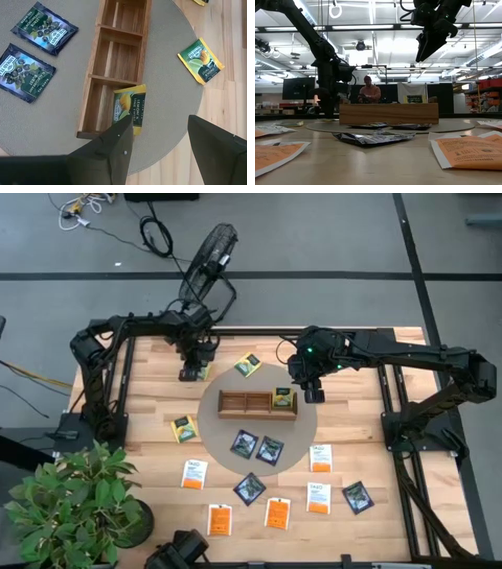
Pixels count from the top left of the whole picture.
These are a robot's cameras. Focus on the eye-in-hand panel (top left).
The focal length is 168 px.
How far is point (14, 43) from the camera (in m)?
0.26
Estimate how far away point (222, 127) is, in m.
0.32
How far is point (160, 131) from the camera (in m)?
0.29
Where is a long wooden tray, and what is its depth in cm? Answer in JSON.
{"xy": [119, 62], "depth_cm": 28.4}
